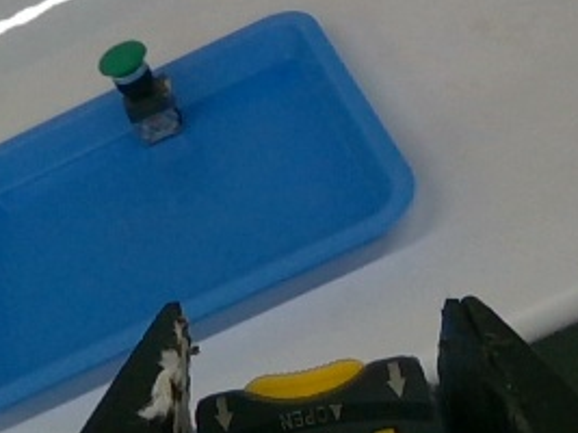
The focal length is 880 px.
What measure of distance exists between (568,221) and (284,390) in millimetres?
420

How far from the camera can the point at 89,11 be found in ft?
2.703

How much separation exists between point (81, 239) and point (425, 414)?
0.542 m

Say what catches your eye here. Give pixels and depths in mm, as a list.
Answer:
- yellow label (312,384): 99 mm

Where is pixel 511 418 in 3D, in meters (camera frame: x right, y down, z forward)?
(0.019, 0.017, 0.079)

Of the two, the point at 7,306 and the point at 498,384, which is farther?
the point at 7,306

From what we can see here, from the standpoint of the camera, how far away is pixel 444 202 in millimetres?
526

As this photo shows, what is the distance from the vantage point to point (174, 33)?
2.531ft

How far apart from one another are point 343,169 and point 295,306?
0.109 meters

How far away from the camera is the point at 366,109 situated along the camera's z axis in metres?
0.560

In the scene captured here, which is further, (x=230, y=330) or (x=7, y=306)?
(x=7, y=306)

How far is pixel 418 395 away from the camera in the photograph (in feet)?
0.316

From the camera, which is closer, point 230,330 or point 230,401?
point 230,401

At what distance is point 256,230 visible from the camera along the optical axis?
55.7cm

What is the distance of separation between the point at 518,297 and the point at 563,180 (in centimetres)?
8.5

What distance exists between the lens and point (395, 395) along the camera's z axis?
0.096 metres

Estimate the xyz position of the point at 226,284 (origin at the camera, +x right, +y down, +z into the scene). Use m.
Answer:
(-0.035, 0.038, 0.492)

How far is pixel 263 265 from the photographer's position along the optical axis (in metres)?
0.535
